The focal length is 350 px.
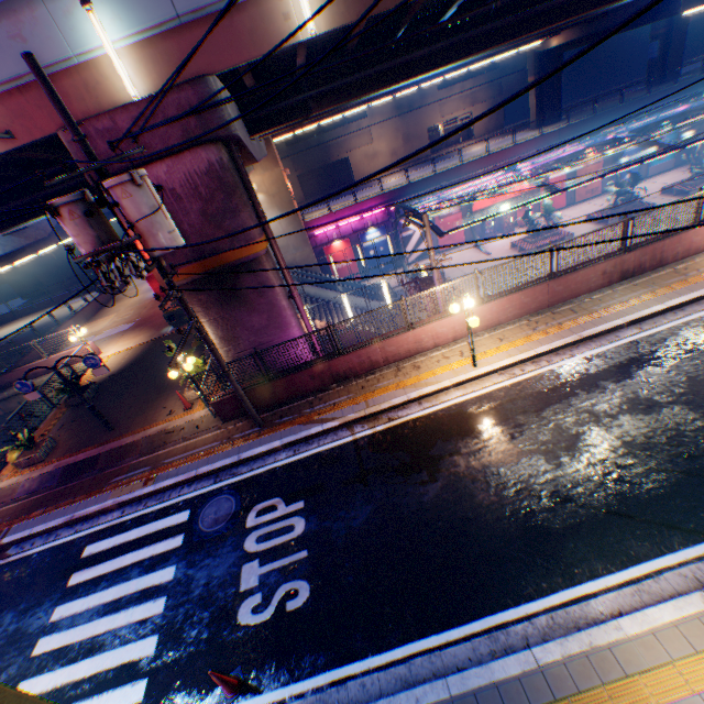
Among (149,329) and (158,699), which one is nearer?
(158,699)

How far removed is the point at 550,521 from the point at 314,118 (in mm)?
19459

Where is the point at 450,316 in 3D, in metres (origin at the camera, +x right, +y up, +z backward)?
(3.27, 1.19, -11.68)

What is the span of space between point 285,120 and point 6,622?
17.1 meters

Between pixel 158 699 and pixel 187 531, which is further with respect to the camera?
pixel 187 531

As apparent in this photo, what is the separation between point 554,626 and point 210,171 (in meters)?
12.7

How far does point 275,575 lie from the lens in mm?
7723

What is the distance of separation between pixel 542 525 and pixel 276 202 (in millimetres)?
26039

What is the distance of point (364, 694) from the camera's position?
5.69 meters

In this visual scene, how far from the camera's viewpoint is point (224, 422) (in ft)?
40.7

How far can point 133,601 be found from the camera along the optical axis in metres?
8.25

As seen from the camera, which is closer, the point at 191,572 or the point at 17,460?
the point at 191,572

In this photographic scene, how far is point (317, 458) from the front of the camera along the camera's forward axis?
10.1 meters

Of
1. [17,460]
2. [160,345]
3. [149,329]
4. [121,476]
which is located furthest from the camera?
[149,329]

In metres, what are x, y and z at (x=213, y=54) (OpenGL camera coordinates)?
(-3.63, 7.83, -9.27)

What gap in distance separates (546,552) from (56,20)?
52.5 feet

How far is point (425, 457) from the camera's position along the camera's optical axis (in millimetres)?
9062

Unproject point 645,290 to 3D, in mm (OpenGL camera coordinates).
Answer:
(9551, 1989, -11469)

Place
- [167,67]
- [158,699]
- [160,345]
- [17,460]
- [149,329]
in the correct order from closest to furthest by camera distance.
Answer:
1. [158,699]
2. [167,67]
3. [17,460]
4. [160,345]
5. [149,329]

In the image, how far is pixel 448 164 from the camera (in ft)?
127

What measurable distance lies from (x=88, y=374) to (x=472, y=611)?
867 inches

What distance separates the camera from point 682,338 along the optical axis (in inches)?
381

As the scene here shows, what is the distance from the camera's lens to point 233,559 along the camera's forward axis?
8.34 metres
